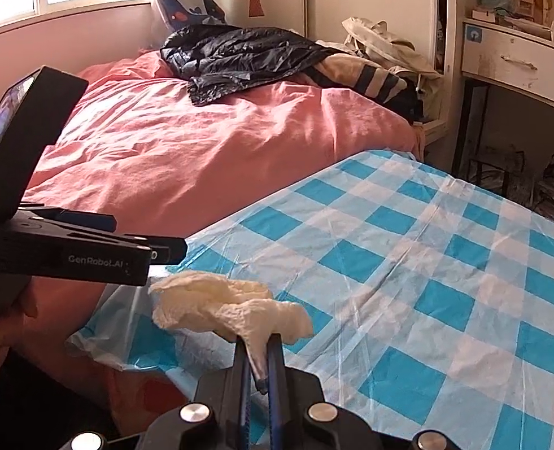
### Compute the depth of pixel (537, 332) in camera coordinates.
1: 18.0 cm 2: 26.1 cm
2

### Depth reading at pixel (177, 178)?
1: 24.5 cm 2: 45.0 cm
2

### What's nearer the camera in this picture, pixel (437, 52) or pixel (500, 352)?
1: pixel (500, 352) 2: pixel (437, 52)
1

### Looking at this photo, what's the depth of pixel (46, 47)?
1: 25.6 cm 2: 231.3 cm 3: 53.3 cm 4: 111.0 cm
4

